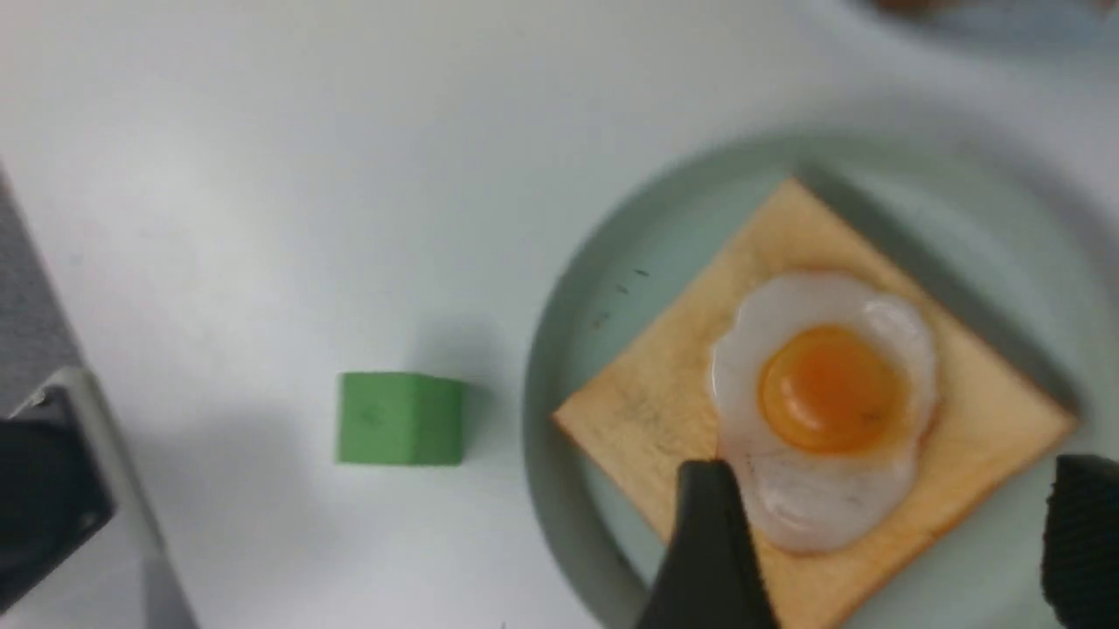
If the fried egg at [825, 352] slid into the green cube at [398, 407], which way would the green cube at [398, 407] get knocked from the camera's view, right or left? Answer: left
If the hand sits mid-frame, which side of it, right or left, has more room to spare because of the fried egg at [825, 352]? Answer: left
